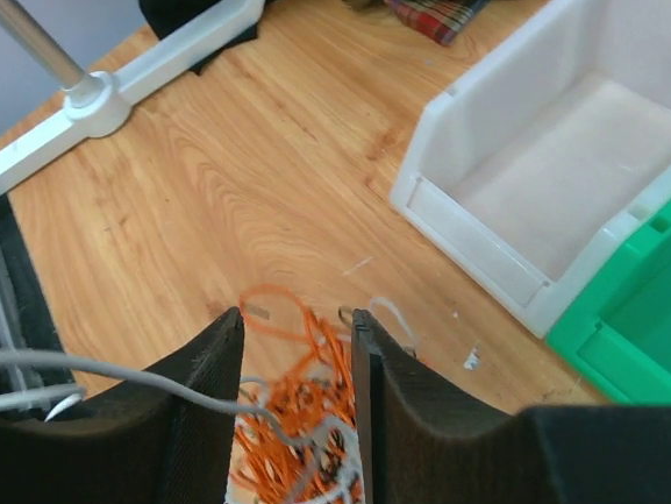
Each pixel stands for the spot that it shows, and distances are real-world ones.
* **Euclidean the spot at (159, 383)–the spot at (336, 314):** 23.8 centimetres
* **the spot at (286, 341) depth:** 32.3 centimetres
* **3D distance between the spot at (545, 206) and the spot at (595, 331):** 10.5 centimetres
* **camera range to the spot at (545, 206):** 31.4 centimetres
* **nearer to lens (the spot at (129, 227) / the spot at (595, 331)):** the spot at (595, 331)
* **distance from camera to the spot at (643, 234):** 21.2 centimetres
